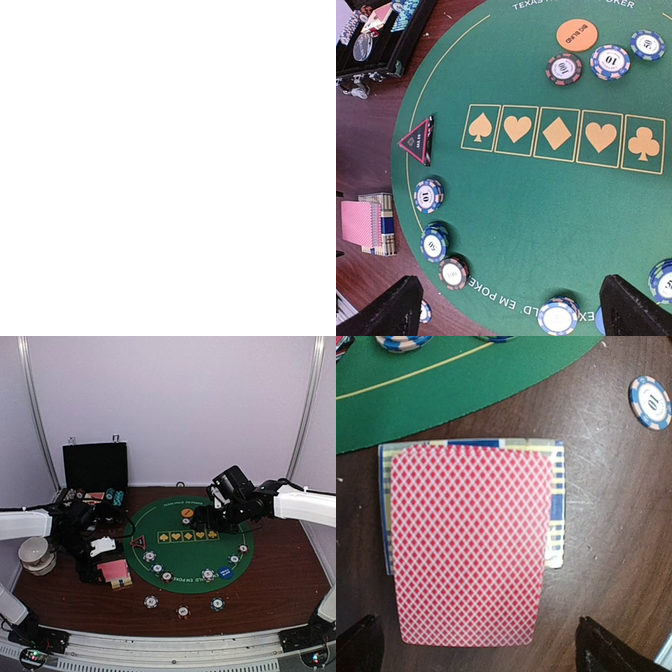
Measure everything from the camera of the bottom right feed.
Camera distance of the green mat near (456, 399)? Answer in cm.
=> Approximately 12.0 cm
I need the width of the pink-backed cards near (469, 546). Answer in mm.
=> Approximately 64 mm
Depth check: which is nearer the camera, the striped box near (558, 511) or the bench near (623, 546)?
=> The striped box
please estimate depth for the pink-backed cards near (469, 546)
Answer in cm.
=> Approximately 9.4 cm
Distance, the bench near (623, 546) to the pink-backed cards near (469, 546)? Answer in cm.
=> Approximately 10.7 cm
